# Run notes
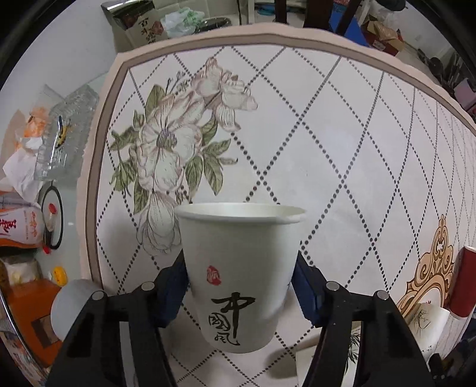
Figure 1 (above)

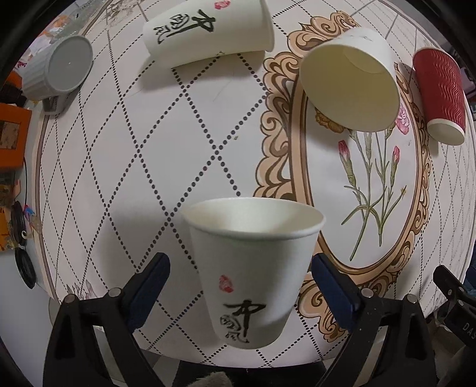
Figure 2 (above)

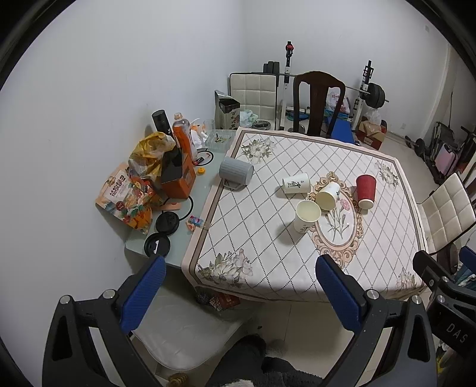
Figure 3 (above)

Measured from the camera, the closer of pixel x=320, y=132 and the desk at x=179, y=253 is the desk at x=179, y=253.
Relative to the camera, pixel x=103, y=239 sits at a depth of 0.462 m.
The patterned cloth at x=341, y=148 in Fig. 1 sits 0.135 m from the camera.
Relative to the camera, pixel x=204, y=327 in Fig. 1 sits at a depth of 0.088 m.
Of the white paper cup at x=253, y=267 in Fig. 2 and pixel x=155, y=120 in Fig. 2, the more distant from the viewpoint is pixel x=155, y=120 in Fig. 2.
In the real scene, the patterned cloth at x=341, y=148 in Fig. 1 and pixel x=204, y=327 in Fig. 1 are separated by 0.168 m, point to point.
